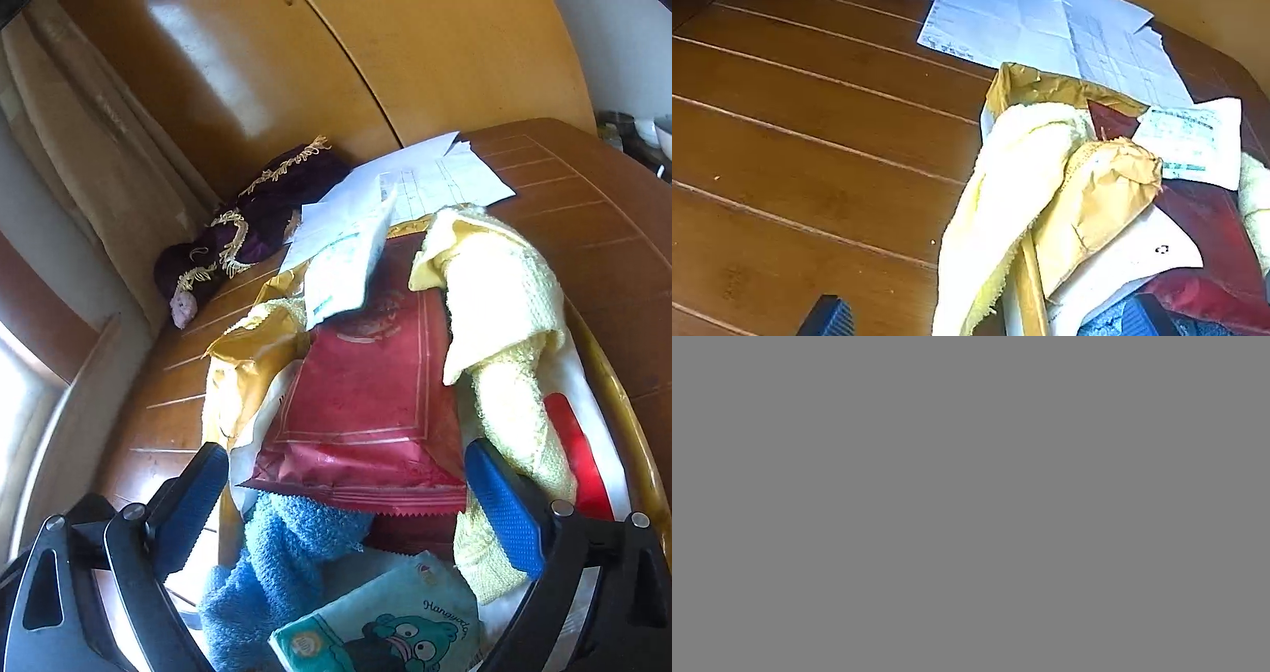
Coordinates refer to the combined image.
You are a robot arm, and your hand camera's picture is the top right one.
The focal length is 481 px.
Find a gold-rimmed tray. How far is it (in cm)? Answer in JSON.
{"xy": [1031, 313], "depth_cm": 17.8}
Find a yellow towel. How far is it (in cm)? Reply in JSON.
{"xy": [1003, 212], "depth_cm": 18.6}
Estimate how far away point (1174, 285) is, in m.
0.173
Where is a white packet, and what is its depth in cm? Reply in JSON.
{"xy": [1190, 142], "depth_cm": 22.7}
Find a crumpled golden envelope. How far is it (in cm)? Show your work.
Pixel: (1105, 204)
Edge pixels: (1034, 249), (1146, 149)
Size in the image = √((1146 − 1034)² + (249 − 149)²) = 150 px
Real size ≈ 6.0 cm
Distance = focal length × real size / size in the image = 481 × 6.0 / 150 = 19.2 cm
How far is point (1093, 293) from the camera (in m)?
0.171
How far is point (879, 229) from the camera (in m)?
0.235
